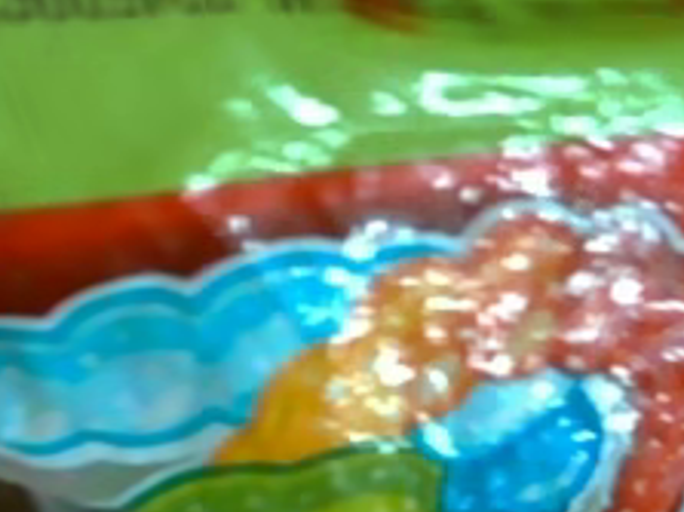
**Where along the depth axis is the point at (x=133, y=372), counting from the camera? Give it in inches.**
2.9 in

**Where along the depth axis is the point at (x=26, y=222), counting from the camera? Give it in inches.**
2.9 in

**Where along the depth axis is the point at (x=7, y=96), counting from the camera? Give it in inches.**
3.1 in

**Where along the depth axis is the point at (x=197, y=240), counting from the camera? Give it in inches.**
3.0 in

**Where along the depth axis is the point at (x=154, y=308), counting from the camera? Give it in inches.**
2.9 in

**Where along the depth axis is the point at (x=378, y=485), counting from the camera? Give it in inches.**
3.2 in

